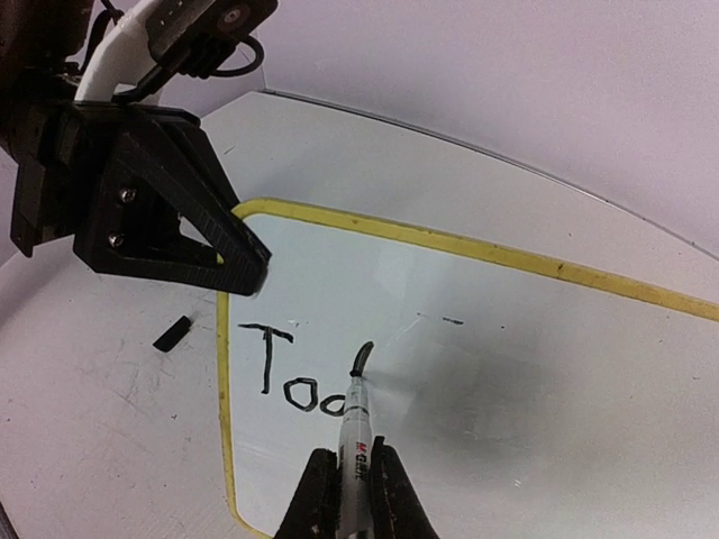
Q1. The black marker at 357,416 and the whiteboard at 506,371: distance (mm)?
A1. The distance is about 54 millimeters.

Q2. Seen from the camera, which is farther off, point 283,261 or the whiteboard at 506,371?
A2. Point 283,261 lies farther out.

Q3. Distance, point 664,153 to point 79,311 (mm)?
A3. Approximately 749 millimeters.

Q4. point 49,371 or the black marker at 357,416 nearer to camera
A4. That would be the black marker at 357,416.

Q5. Camera distance of point 456,46 (mm)?
A5. That's 481 millimeters.

Q6. At what distance from the camera does point 664,153 appear (mm)?
A6. It's roughly 377 millimeters from the lens.

Q7. How much distance lies between point 283,261 and point 456,46, point to point (mm)?
A7. Close to 496 millimeters.

Q8. Between point 79,311 and point 154,478, which is at greater depth?
A8. Point 79,311 sits farther back.

